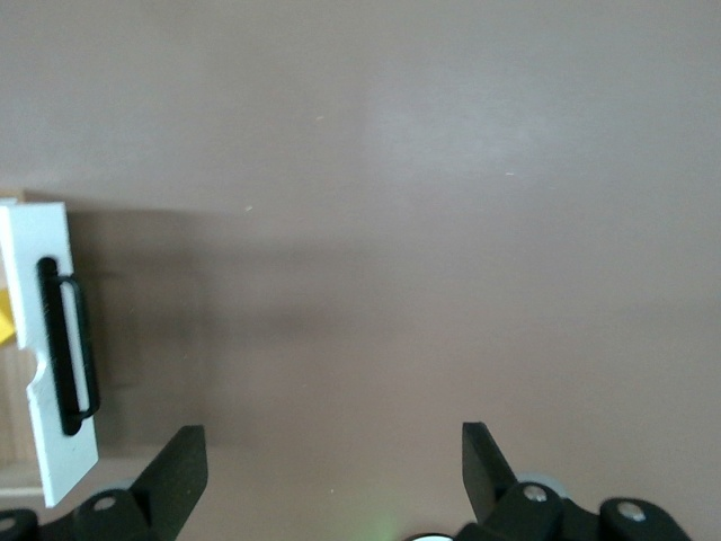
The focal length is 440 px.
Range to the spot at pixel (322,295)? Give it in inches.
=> 24.0 inches
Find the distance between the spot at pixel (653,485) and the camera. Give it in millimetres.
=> 643 millimetres
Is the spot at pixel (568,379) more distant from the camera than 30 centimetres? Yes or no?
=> yes
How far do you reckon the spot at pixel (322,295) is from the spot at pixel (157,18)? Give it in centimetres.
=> 41.5 centimetres
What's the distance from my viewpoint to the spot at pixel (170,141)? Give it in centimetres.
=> 57.7 centimetres
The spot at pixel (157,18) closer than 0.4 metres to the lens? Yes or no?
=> no
